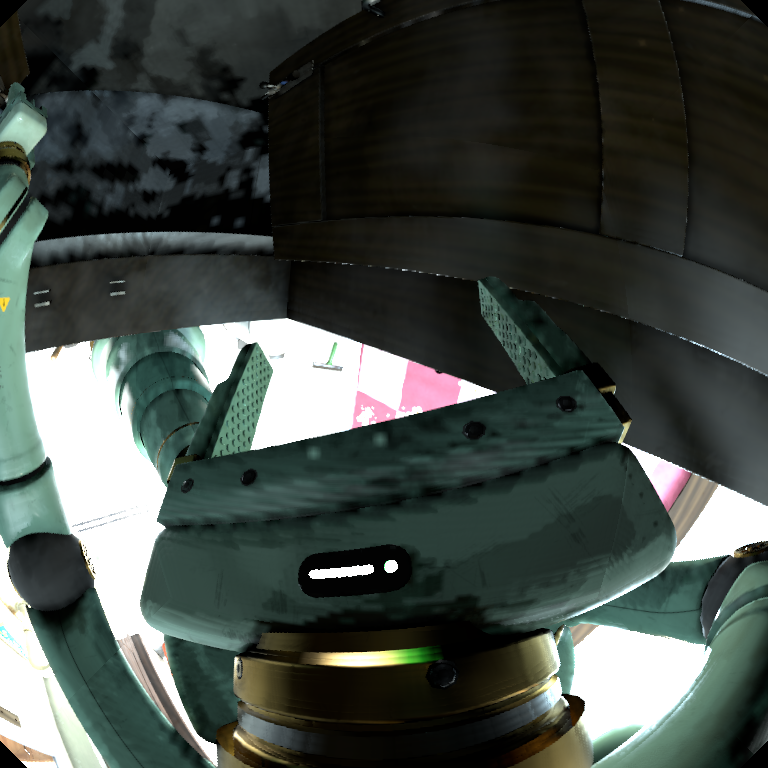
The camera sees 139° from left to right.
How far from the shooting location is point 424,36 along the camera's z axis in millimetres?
182

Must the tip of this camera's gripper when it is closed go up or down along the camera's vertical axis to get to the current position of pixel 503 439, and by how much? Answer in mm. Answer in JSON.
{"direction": "down", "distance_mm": 39}

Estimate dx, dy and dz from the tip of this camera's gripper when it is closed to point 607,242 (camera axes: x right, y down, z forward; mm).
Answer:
(176, -79, 30)

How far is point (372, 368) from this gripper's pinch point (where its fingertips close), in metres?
1.759

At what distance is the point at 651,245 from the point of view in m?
0.156

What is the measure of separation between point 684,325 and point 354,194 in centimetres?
37.1

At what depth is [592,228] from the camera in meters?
0.189

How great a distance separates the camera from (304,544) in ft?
0.163

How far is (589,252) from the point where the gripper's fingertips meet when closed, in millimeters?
187

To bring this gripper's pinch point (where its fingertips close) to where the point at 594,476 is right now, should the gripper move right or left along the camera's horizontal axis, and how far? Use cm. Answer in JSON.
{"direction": "right", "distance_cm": 4.3}

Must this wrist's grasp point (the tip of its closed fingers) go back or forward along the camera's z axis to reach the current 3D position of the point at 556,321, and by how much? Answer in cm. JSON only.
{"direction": "forward", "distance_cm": 11.7}

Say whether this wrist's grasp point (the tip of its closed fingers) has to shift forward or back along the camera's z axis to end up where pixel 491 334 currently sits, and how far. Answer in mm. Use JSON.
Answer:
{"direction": "forward", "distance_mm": 166}

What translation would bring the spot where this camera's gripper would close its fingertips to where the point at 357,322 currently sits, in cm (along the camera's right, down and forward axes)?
(-3.0, -6.0, 29.7)

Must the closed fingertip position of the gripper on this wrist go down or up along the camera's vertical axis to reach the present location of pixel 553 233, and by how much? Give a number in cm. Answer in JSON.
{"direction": "up", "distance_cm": 9.2}

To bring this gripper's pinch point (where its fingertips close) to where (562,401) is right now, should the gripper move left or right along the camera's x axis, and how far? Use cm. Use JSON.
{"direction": "right", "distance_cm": 4.5}

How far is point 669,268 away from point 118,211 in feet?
4.967

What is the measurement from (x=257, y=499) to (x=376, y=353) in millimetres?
1819

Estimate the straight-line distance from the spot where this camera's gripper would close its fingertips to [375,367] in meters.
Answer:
1.745

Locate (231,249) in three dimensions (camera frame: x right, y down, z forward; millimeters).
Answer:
(-278, -245, 494)

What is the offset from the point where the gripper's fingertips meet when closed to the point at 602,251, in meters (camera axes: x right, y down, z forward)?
(0.174, -0.073, 0.036)
